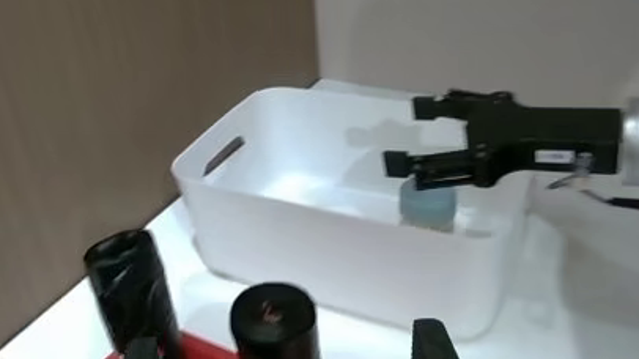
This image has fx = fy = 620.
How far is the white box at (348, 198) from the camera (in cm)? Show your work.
True size ≈ 30.2 cm
Endpoints: (185, 150), (517, 248)
Size in pixels = sqrt((517 - 185)^2 + (248 - 150)^2) = 346 px
Distance = focal length * true size / size in pixels = 620 * 30.2 / 346 = 54.1 cm
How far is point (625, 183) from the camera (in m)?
0.390
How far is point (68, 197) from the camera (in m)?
0.581
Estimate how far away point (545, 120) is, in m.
0.416
